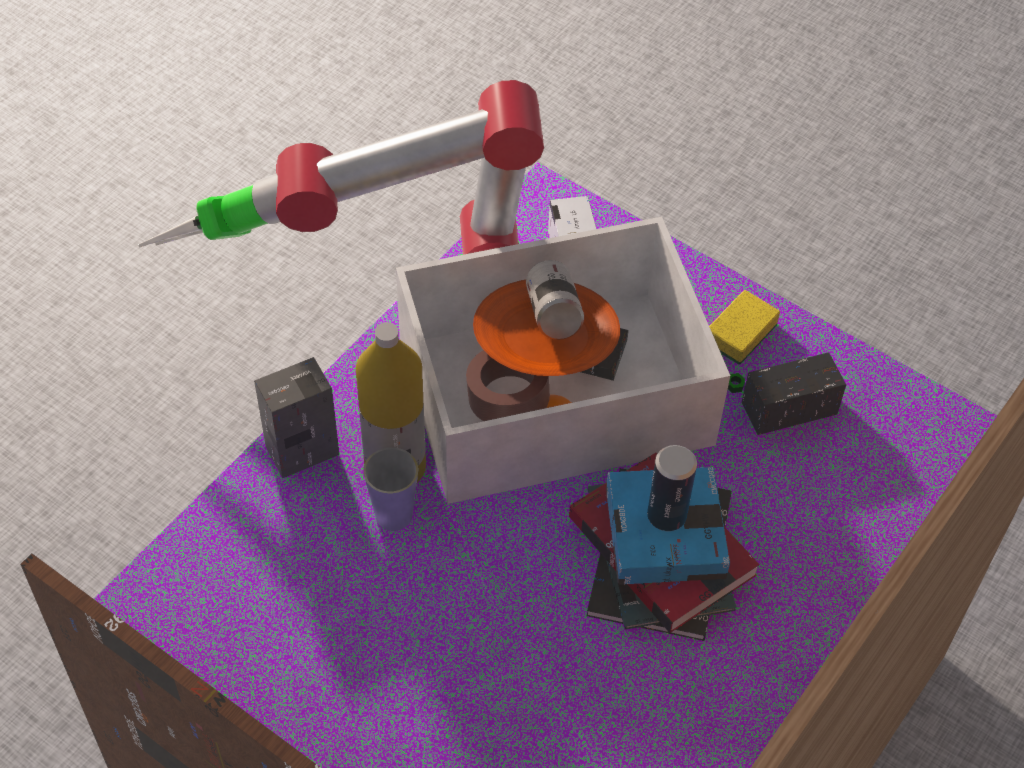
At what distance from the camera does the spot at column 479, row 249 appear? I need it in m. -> It's 2.46 metres away.
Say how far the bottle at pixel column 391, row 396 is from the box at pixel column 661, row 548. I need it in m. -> Around 0.41 metres, point to point.
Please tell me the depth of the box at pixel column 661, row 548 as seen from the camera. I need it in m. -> Close to 2.22 metres.
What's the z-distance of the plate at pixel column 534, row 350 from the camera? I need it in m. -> 2.38 metres from the camera.
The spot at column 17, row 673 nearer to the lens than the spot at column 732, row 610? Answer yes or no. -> No
